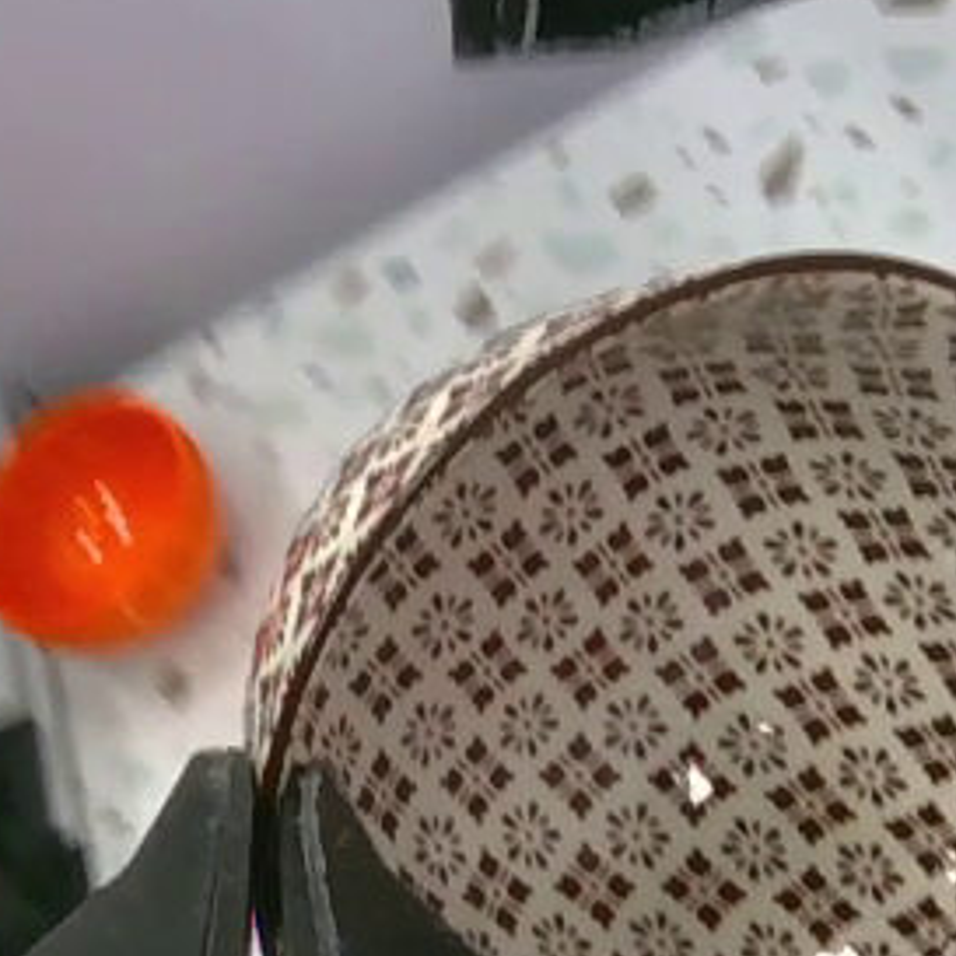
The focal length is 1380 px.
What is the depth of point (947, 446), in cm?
16.7
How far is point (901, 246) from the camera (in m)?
0.52
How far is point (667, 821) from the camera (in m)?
0.19
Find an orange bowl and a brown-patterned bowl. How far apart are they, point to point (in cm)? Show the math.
Orange bowl: pixel (96, 537), depth ≈ 61.1 cm
Brown-patterned bowl: pixel (688, 642), depth ≈ 18.5 cm
Difference in the image plane ≈ 14.2 cm
Depth difference = 61.1 − 18.5 = 42.6 cm
Straight-line distance = √(difference in the image plane² + depth difference²) = √(14.2² + 42.6²) = 44.9 cm
